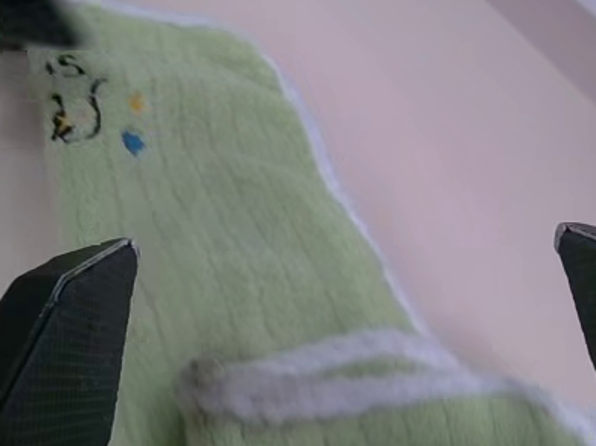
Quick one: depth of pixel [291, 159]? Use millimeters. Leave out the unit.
242
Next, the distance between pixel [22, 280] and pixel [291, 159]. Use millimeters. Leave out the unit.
172
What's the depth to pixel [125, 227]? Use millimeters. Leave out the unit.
183
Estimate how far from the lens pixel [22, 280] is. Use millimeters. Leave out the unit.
76
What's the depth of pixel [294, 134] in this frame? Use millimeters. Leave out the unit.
255
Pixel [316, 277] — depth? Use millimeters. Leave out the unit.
192
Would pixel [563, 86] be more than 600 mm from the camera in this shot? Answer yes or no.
No.
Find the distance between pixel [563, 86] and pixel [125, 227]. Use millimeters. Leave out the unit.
393
